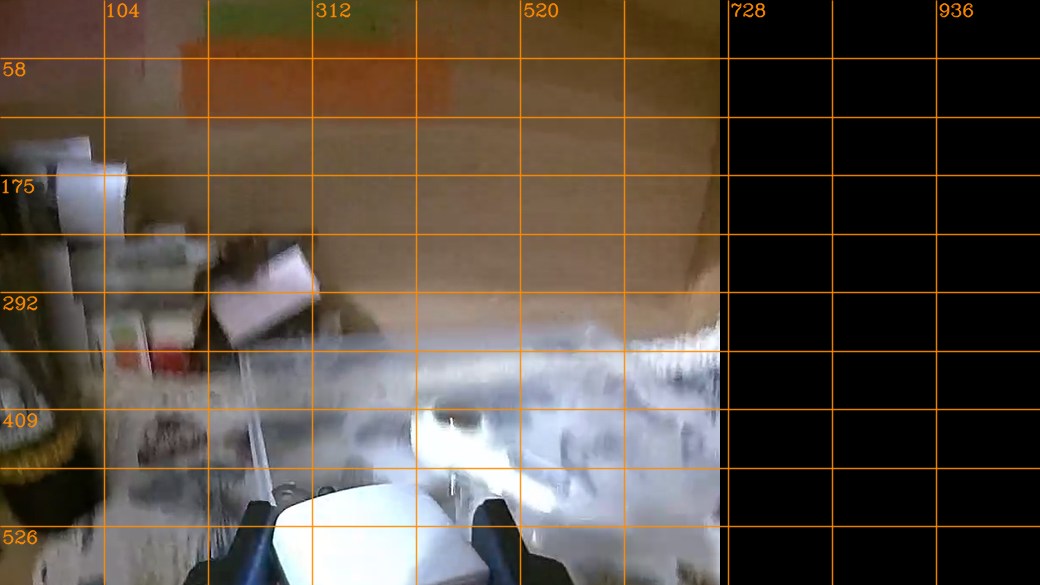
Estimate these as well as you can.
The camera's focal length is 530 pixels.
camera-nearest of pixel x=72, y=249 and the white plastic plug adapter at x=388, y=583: the white plastic plug adapter at x=388, y=583
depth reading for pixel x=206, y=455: 30.8 cm
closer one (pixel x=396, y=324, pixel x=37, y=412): pixel x=37, y=412
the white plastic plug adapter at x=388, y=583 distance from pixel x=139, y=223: 33.5 cm
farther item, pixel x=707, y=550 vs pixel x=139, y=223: pixel x=139, y=223
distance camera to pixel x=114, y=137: 35.7 cm
